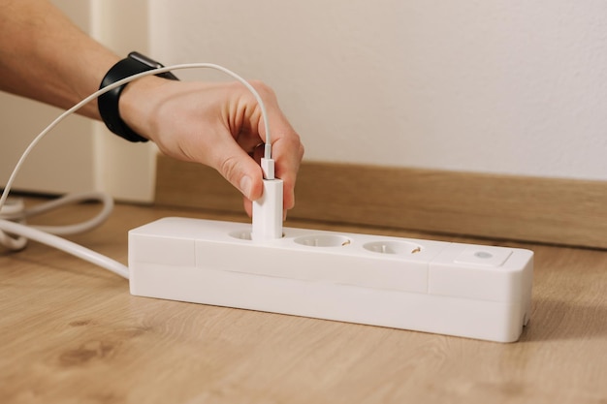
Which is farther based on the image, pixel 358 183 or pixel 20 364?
pixel 358 183

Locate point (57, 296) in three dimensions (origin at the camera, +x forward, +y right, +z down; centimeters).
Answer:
(69, -22, 9)

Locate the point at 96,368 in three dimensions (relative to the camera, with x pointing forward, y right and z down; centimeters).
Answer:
(53, -14, 12)

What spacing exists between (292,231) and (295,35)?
43 centimetres

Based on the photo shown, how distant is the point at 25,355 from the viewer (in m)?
0.55

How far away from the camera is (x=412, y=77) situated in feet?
3.21

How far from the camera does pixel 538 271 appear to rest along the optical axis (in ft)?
2.64

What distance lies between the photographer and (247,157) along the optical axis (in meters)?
0.66

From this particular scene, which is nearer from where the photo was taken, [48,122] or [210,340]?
[210,340]

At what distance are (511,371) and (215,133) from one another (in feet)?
1.11

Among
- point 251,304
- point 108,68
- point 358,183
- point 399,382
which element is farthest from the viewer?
point 358,183

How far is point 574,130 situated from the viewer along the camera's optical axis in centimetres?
92

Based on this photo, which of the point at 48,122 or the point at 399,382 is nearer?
the point at 399,382

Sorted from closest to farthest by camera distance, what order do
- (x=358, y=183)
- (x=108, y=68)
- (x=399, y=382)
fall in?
(x=399, y=382) < (x=108, y=68) < (x=358, y=183)

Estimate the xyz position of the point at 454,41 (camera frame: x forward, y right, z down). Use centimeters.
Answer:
(95, 19, -20)

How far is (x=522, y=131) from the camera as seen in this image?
0.94 metres

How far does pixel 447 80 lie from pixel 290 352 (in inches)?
20.3

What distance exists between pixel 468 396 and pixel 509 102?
53cm

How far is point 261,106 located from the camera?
640 mm

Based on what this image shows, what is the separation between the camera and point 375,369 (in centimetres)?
53

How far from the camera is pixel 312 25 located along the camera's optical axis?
1.02 meters

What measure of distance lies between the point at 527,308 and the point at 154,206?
66 centimetres

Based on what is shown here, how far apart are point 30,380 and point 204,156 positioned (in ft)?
0.91
